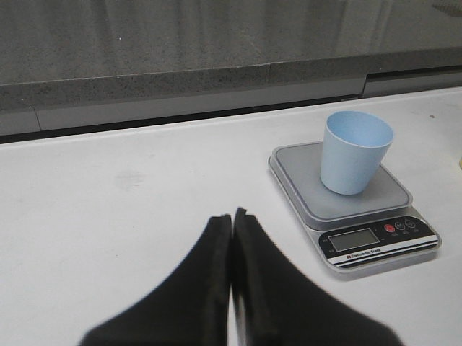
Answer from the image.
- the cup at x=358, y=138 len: 10.1 centimeters
